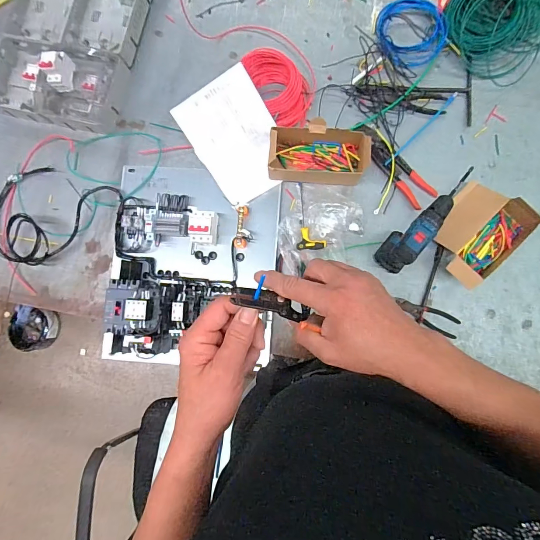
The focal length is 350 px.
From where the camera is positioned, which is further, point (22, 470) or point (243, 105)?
point (22, 470)

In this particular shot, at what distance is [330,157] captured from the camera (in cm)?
86.2

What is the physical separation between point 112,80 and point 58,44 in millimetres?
180

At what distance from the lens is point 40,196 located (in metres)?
0.94

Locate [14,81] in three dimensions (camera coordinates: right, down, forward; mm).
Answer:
(-707, -523, 997)

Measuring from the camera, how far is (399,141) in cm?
86.2

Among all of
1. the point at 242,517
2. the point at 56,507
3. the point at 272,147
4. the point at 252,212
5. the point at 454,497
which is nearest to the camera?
the point at 454,497

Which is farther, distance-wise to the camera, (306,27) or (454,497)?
(306,27)

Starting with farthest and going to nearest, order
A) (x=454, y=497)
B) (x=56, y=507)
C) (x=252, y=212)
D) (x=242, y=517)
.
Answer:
1. (x=56, y=507)
2. (x=252, y=212)
3. (x=242, y=517)
4. (x=454, y=497)

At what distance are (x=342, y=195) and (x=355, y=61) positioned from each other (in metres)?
0.36

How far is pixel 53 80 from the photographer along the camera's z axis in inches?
33.31

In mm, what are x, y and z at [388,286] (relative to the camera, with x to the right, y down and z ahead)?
(287, 40, 821)

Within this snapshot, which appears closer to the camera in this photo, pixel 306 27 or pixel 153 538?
pixel 153 538

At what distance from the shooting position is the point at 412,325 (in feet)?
1.05

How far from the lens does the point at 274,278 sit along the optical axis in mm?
341

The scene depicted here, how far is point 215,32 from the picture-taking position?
95.2 centimetres

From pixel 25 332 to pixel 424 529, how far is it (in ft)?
5.63

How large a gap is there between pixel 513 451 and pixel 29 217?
106.1 centimetres

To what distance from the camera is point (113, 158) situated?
96.2 cm

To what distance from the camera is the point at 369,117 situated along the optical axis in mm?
876

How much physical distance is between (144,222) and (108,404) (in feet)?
3.46

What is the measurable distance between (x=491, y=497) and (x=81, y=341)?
5.245 feet

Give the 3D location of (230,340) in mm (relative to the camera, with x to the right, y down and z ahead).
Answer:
(-36, 65, 321)
